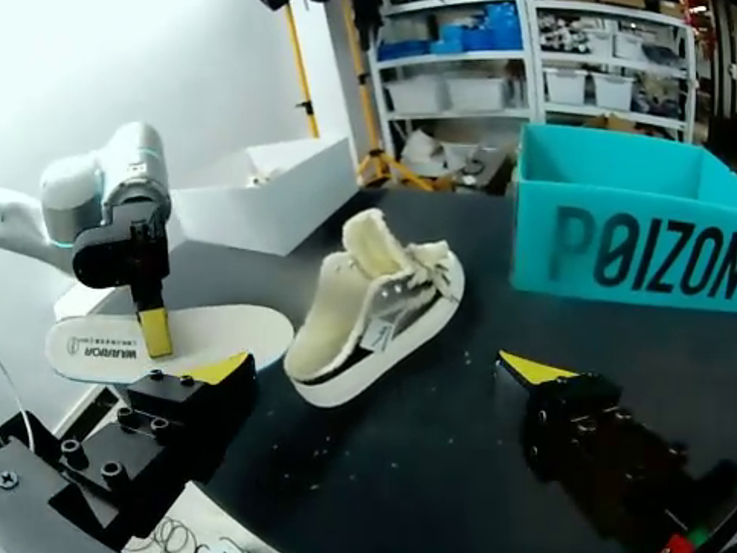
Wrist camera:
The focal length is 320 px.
Pixel (x=521, y=19) is farther from the camera than pixel (x=322, y=434) by 107.8 cm.
Comparing pixel (x=395, y=193) with pixel (x=122, y=376), the nearer to the camera is pixel (x=122, y=376).
The distance from the camera to pixel (x=150, y=151) is 34.0 cm.
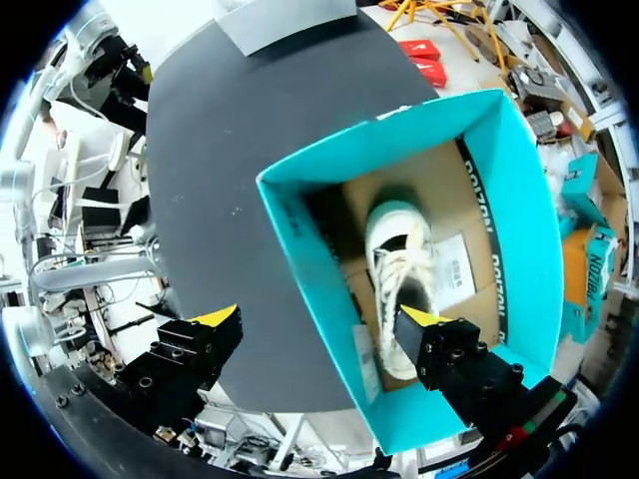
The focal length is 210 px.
Pixel (x=331, y=119) is farther from the camera than pixel (x=445, y=111) by 15.1 cm.
Comparing pixel (x=269, y=146) with pixel (x=316, y=266), the nearer to the camera is pixel (x=316, y=266).
The distance from the camera to pixel (x=391, y=371) is 26.4 cm.
